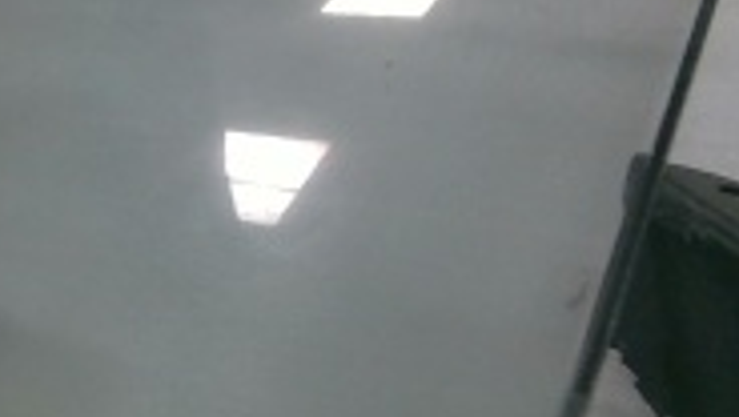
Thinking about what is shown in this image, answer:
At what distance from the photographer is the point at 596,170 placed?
0.125 metres

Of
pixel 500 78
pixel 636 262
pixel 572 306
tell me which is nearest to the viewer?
pixel 636 262

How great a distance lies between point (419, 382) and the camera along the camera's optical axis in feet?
0.379

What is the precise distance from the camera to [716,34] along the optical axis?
0.433ft

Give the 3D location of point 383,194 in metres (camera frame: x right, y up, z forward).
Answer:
(0.001, 0.002, 0.131)

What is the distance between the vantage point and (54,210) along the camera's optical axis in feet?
0.472

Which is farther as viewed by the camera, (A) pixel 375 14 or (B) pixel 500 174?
(A) pixel 375 14

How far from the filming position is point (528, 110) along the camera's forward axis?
0.435 ft

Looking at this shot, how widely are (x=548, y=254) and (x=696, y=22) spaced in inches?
1.66

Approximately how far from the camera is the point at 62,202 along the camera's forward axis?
0.144 metres

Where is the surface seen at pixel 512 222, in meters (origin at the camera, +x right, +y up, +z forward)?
(0.018, -0.002, 0.124)

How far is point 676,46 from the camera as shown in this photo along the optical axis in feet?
0.434

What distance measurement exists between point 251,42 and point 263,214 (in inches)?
1.43

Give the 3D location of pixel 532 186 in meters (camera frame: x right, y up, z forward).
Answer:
(0.022, 0.003, 0.126)

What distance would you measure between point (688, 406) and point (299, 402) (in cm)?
4.8

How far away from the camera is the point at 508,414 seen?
0.111 m

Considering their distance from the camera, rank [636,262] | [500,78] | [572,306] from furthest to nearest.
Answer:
[500,78], [572,306], [636,262]

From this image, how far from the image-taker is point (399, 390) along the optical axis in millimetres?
115

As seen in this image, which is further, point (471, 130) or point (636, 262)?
point (471, 130)

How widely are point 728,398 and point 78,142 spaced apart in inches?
4.34

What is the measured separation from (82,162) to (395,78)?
0.185ft

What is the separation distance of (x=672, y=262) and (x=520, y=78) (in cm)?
5.4
